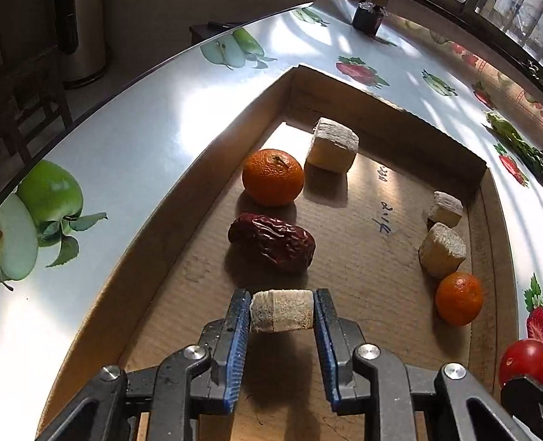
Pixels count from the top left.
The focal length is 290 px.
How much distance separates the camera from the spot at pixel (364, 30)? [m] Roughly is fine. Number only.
0.47

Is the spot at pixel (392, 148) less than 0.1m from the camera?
no

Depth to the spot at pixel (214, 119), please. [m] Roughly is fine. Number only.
0.21

